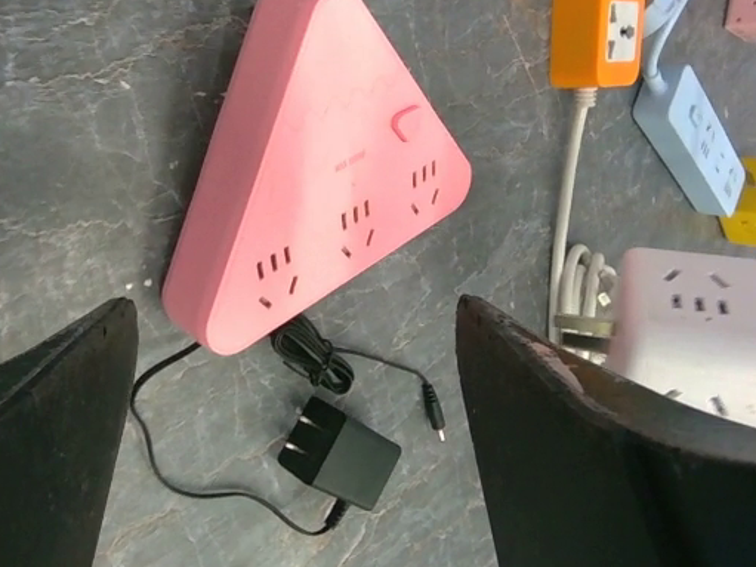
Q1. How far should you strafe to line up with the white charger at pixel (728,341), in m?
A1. 0.127 m to the right

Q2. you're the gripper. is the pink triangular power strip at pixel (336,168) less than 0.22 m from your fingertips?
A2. yep

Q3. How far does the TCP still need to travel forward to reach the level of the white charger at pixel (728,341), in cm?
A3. 1.1 cm

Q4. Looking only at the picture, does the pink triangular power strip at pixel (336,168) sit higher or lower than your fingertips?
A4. higher

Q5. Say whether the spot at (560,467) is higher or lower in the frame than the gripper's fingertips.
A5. lower

